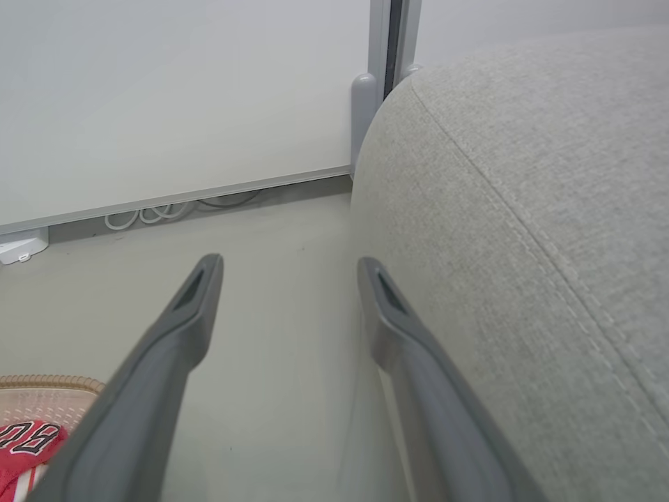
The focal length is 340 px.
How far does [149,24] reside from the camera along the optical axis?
41.2 centimetres

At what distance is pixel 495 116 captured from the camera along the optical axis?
208mm

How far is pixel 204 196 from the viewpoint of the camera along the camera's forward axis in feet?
2.048

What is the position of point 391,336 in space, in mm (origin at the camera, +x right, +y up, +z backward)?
(13, -19, -78)

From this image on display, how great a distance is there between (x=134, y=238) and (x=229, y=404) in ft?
1.341

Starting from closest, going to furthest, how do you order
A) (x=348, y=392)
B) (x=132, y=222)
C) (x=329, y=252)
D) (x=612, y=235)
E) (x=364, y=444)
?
(x=612, y=235) < (x=364, y=444) < (x=348, y=392) < (x=329, y=252) < (x=132, y=222)

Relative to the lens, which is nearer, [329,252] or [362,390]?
[362,390]

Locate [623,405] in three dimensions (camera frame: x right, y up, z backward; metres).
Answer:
(0.088, -0.047, -0.111)

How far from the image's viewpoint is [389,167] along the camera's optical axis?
26.3 cm

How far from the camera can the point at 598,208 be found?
14.6cm

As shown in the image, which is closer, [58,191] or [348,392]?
[348,392]

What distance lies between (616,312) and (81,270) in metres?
0.731

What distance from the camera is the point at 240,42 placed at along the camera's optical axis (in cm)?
45.7

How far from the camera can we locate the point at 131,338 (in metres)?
0.487

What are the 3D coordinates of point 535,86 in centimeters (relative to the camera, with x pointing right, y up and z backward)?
(12.0, 9.9, -21.5)

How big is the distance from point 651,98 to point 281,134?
48.0 cm

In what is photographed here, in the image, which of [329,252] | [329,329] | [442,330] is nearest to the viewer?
[442,330]

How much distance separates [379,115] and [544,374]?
0.257 metres

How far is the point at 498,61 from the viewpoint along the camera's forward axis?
0.252 m

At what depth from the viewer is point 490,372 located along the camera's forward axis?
151 mm

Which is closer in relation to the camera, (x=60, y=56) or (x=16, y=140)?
(x=60, y=56)

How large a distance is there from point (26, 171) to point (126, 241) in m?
0.202

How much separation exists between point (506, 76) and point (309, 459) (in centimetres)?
41.0
